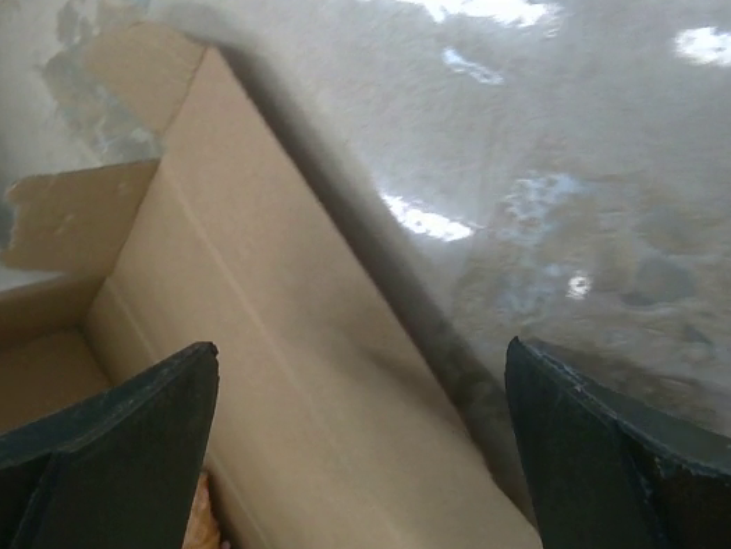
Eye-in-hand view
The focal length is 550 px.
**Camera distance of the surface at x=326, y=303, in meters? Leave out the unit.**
0.183

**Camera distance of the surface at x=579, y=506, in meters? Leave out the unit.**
0.094

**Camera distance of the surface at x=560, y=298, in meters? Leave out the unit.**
0.141

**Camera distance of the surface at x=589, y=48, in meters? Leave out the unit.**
0.124

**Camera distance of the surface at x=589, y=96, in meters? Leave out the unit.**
0.126

